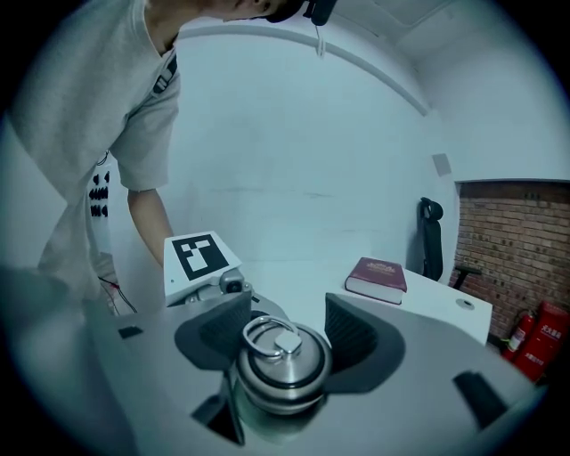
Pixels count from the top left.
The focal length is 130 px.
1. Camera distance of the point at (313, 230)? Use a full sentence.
The point at (313, 230) is at a depth of 59.1 cm.
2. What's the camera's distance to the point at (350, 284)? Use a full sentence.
The distance from the camera to the point at (350, 284) is 33.7 cm.
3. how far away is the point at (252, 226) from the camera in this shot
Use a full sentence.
The point at (252, 226) lies at roughly 53.0 cm from the camera.
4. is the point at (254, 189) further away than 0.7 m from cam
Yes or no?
No.
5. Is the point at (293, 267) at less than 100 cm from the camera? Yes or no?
Yes.
